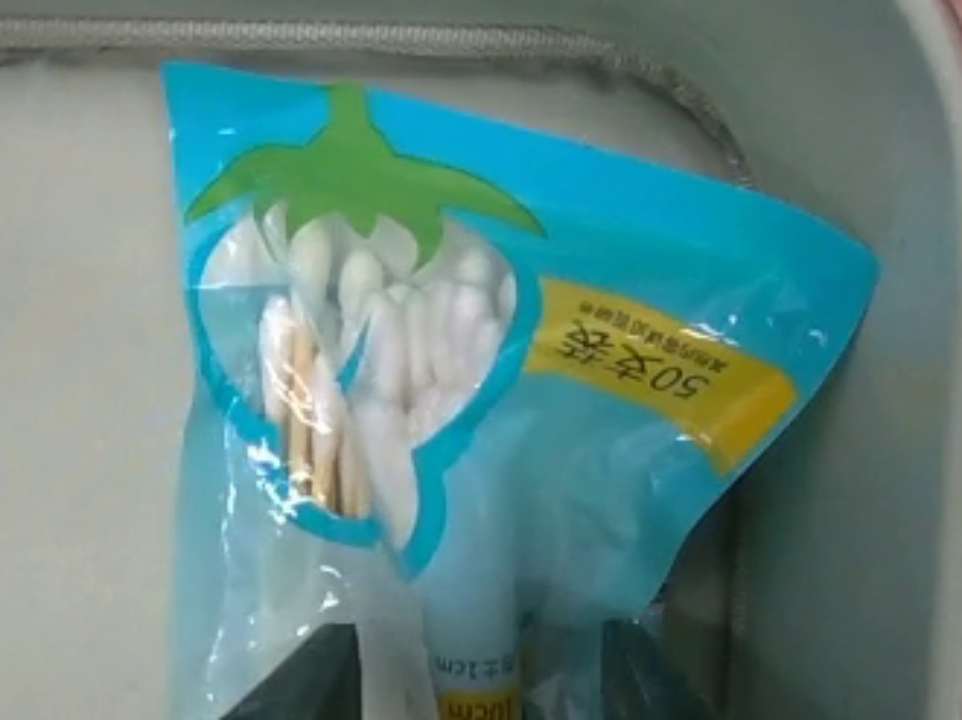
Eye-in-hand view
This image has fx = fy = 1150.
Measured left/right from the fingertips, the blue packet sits 0.1 inches right.
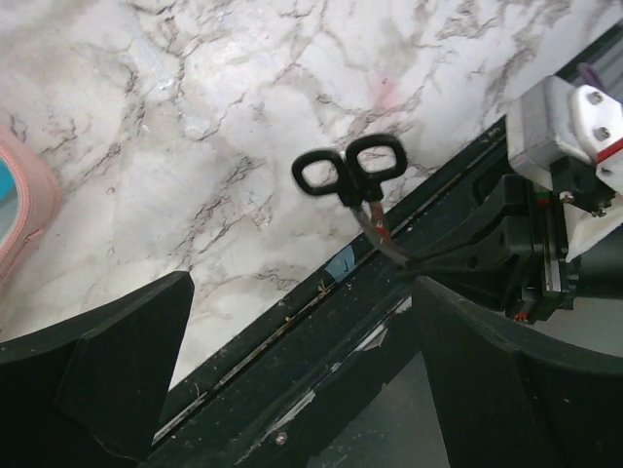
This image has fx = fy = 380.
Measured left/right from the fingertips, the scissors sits 1.2 inches right.
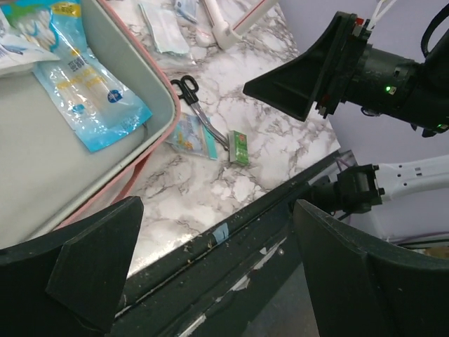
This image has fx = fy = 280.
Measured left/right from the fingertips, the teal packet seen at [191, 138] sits 1.8 inches left.
